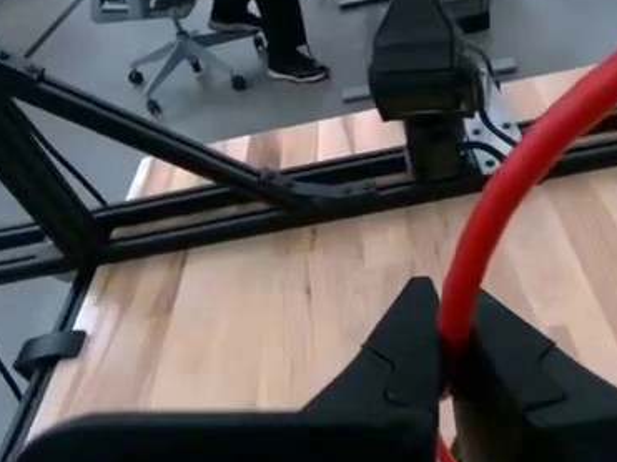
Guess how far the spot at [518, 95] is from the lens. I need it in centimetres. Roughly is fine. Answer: Roughly 60 centimetres from the viewpoint.
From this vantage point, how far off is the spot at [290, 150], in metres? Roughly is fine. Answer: It's 0.65 metres away.
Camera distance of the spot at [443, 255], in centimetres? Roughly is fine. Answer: The spot at [443, 255] sits about 46 centimetres away.
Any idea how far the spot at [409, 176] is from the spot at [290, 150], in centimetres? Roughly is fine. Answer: It comes to 18 centimetres.
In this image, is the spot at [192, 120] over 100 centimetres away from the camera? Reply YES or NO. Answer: YES
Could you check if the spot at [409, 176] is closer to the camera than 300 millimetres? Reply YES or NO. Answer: NO
